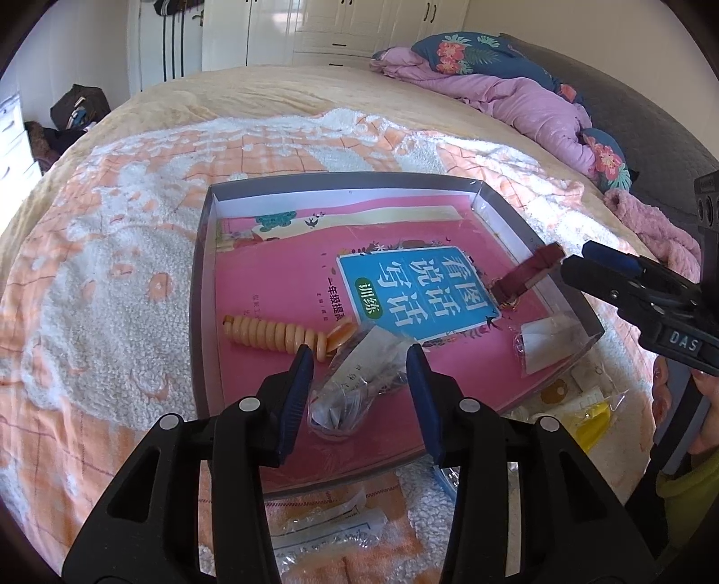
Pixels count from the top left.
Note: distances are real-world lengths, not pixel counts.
What's the straight distance from the spot at (569, 159) over to the spot at (388, 63)? Tell me briefly. Answer: My estimate is 1006 millimeters.
What's the straight distance from the spot at (390, 360) over to the spot at (358, 76)? Tell me briefly. Answer: My estimate is 1347 millimeters.
What's the straight distance from the spot at (252, 85) over to the spot at (547, 350)? Tell me briefly. Answer: My estimate is 968 millimeters.
For this image, determine the depth of the spot at (252, 85). Tell me briefly. Answer: Around 657 millimeters.
How much depth separates the spot at (569, 159) from the spot at (358, 76)? Tell me briefly. Answer: The gap is 301 millimeters.
What's the distance from my viewpoint to the spot at (449, 451)? Tell me briefly. Answer: 60 millimeters from the camera.
Camera distance of the spot at (388, 63)? Tell me briefly. Answer: Maybe 1093 millimeters.
Which sits in front relative to the camera, the spot at (547, 350) or the spot at (390, 360)? Tell me briefly. Answer: The spot at (390, 360) is the nearer one.
